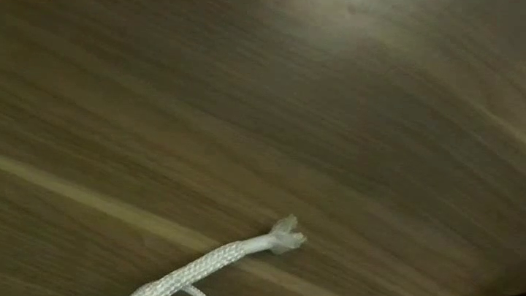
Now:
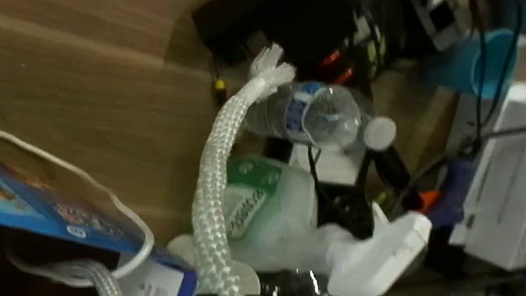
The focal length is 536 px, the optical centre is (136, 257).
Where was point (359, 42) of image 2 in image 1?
out of view
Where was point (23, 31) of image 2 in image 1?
[290, 288]
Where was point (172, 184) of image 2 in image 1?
out of view
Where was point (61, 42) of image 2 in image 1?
out of view
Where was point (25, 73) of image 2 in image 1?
out of view
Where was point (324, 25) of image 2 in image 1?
out of view
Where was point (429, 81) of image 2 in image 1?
out of view
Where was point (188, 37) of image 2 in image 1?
out of view
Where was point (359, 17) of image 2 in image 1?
out of view
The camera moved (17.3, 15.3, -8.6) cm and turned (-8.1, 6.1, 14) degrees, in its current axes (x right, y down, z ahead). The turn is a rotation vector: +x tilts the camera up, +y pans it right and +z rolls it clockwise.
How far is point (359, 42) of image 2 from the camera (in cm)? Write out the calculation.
In image 1: out of view, so can't triangulate
Depth ≈ 55.5 cm
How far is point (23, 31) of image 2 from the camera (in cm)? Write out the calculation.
In image 1: (290, 288)
Lens distortion: small
With the camera's turn undone = (290, 288) rotated by (8.1, -6.1, -14) degrees = (225, 182)
Disparity in x = 225 − 23 = 202 px
Pixels from centre = 225 − 136 = 89 px
Depth = (focal length × move right − pixels from centre × move ahead) ÷ disparity = (536 × 17.3 − 89 × (-8.6)) ÷ 202 = (9272.8 − (-765.4)) ÷ 202 = 10038.2 ÷ 202 = 49.7 cm
